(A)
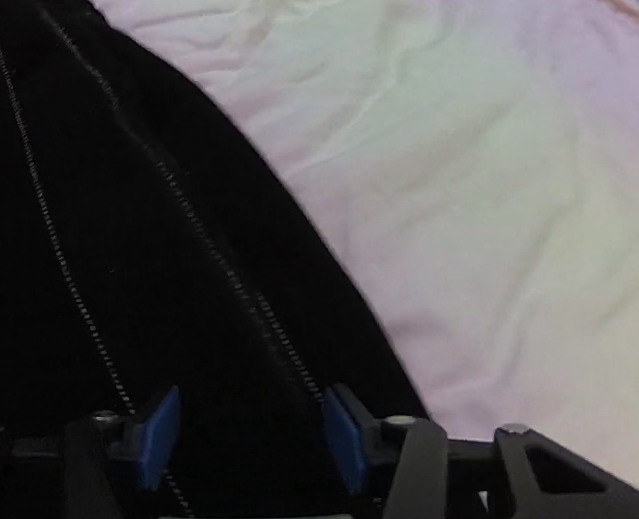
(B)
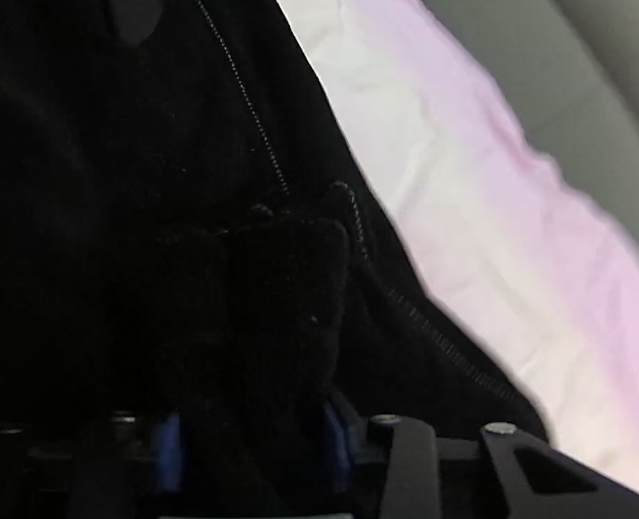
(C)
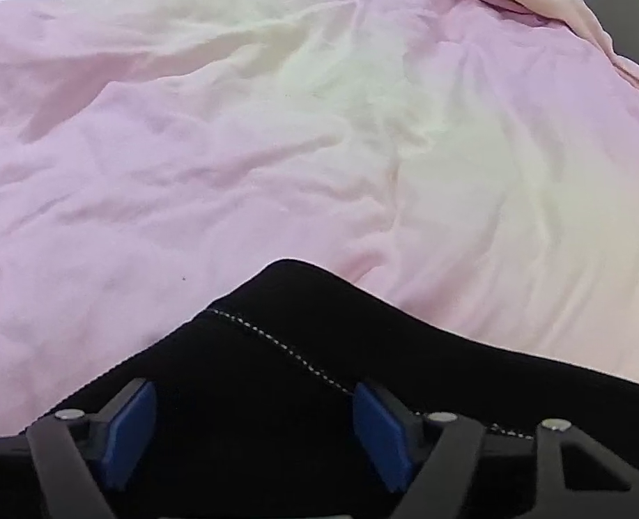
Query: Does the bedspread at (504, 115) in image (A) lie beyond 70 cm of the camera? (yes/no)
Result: No.
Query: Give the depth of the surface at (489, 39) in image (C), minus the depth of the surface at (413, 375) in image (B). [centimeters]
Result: 31.5
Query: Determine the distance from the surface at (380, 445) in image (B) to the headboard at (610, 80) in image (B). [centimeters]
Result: 117.3
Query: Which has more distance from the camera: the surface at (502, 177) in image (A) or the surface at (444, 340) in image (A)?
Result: surface at (502, 177) in image (A)
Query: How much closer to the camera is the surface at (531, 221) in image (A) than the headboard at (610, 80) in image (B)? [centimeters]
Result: 69.9
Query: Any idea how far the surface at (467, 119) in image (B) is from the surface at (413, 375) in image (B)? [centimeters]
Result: 52.6
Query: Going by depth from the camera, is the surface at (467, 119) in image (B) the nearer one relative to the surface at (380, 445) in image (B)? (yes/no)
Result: No.
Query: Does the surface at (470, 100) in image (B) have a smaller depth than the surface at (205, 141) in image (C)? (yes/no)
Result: No.
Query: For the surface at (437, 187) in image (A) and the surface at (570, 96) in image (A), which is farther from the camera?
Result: surface at (570, 96) in image (A)
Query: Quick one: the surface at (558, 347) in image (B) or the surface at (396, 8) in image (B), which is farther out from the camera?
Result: surface at (396, 8) in image (B)
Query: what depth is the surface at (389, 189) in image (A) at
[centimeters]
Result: 27.5
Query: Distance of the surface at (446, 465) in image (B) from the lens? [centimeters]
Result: 8.4
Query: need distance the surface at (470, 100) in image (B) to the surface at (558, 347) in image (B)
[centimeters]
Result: 38.4
